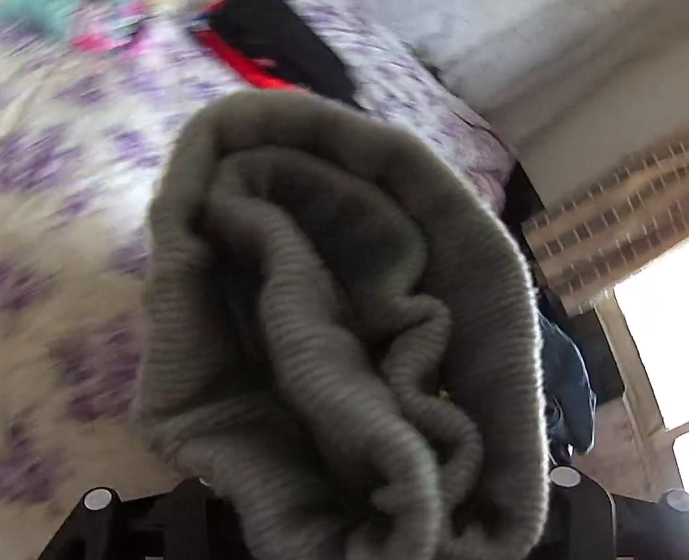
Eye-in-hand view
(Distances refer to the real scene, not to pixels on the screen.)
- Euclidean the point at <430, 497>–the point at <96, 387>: 20.9 centimetres
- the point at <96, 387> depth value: 19.6 centimetres
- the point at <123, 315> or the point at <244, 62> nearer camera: the point at <123, 315>
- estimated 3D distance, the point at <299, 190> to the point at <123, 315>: 19.9 centimetres
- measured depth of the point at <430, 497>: 6.1 centimetres
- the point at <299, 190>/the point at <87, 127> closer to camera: the point at <299, 190>
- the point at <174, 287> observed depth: 7.8 centimetres
